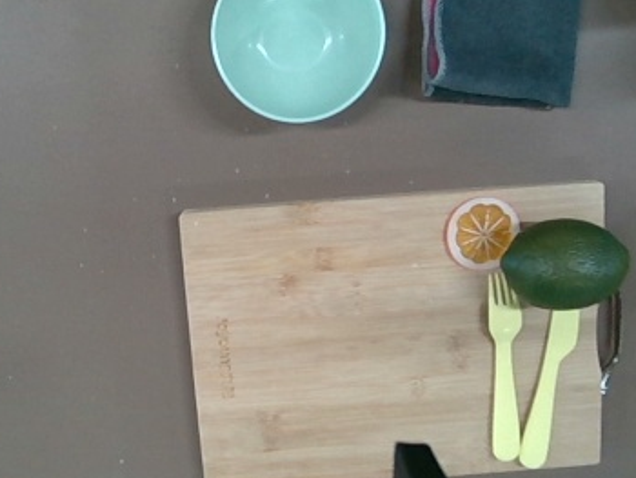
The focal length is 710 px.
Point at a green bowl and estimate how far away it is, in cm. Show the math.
Pixel: (297, 28)
Endpoints: (211, 34), (384, 34)
Size in pixels = 384 - 211 = 173 px
Physical size ≈ 12.0 cm
Depth = focal length * physical size / size in pixels = 710 * 12.0 / 173 = 49.2 cm
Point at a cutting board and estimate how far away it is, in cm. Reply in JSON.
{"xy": [340, 346], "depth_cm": 56.3}
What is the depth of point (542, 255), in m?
0.497
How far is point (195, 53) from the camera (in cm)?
54.1
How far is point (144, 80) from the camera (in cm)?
54.5
